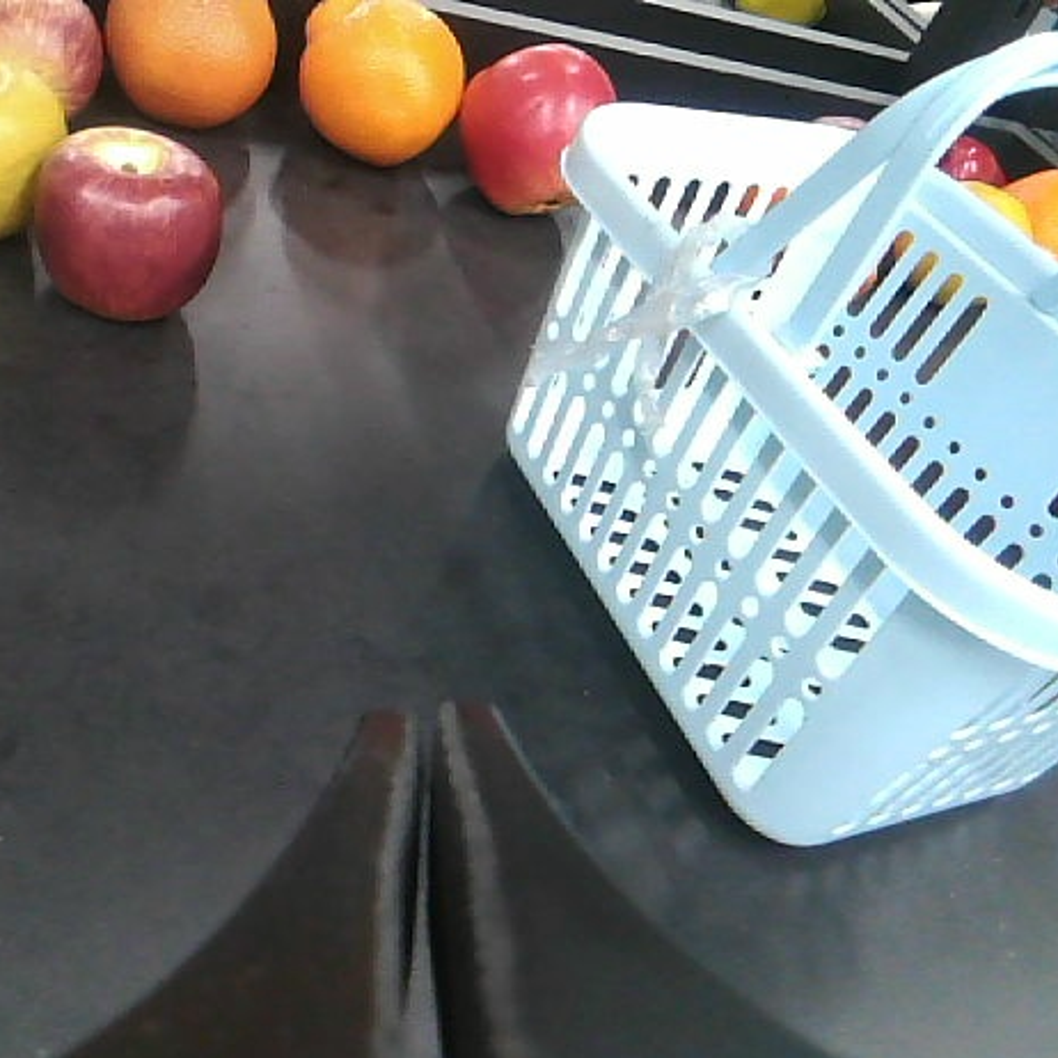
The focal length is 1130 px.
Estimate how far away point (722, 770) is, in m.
0.40
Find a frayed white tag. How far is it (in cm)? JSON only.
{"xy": [640, 321], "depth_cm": 35.5}
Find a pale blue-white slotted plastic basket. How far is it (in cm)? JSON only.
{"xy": [825, 619], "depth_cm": 33.3}
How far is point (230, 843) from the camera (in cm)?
34.1
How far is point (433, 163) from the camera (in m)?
0.72
